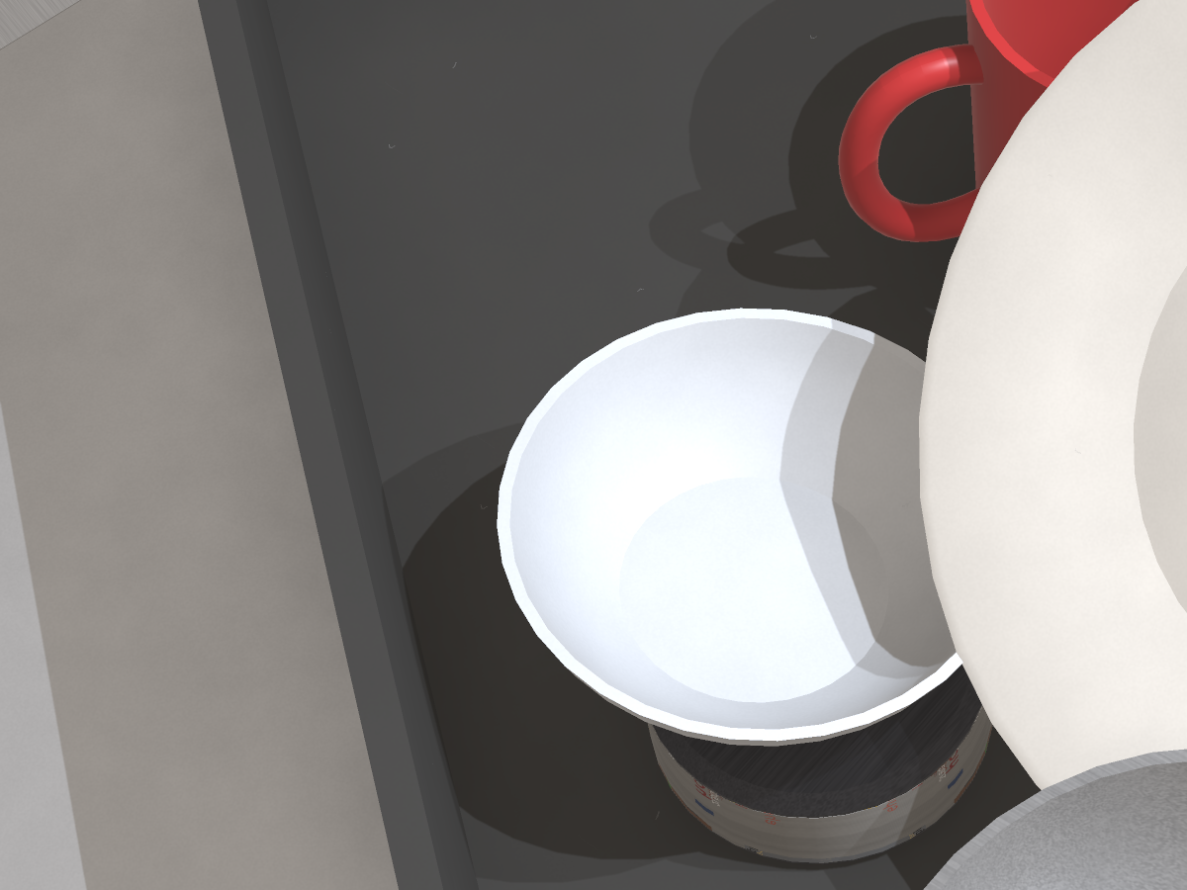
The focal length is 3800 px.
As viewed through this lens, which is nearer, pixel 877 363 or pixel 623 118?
pixel 877 363

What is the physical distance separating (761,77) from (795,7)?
0.025 meters

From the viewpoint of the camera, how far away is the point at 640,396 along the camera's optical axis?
92.5 cm

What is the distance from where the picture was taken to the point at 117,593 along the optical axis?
98.7cm

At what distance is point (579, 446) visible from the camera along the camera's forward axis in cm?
91.7

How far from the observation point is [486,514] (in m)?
0.983

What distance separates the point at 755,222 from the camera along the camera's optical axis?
1021 millimetres

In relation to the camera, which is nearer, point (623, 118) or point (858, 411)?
point (858, 411)

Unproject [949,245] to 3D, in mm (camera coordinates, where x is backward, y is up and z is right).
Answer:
(-1010, 53, 94)

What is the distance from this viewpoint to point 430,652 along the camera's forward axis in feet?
3.163

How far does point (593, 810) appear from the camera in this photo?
36.84 inches

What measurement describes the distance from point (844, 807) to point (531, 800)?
8.7cm

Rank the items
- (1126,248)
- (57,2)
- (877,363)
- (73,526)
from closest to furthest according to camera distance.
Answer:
(1126,248), (877,363), (73,526), (57,2)

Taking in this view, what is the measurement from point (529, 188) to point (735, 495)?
0.472 feet

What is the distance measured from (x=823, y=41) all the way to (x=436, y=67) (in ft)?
0.354

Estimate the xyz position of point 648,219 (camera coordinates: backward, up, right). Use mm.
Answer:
(-1025, 61, 15)

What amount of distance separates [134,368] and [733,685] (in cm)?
21.5

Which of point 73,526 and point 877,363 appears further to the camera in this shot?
point 73,526

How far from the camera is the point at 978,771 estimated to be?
929 millimetres

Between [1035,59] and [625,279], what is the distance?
123mm

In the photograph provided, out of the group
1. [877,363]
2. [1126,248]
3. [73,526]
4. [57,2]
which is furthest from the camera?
[57,2]

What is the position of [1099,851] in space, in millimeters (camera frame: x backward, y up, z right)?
(-811, -87, 108)

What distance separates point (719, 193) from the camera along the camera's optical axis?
3.370ft
